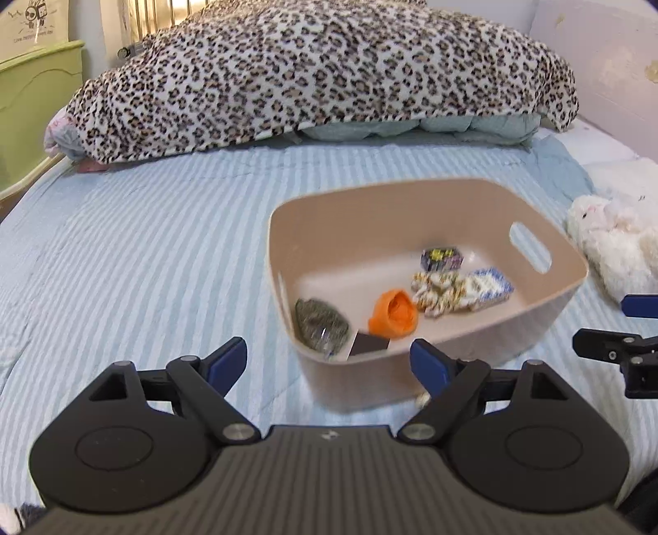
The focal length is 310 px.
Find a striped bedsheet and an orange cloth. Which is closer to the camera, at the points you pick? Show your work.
Striped bedsheet: at (140, 264), depth ≈ 38.0 cm
Orange cloth: at (394, 318), depth ≈ 31.3 cm
Depths: 31.3 < 38.0
Closer: orange cloth
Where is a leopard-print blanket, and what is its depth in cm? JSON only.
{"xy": [243, 71], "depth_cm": 53.2}
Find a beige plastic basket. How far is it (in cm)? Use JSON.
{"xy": [341, 247], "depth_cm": 35.9}
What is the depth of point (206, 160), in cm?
61.2
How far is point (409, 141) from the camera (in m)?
0.687
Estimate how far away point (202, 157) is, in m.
0.624
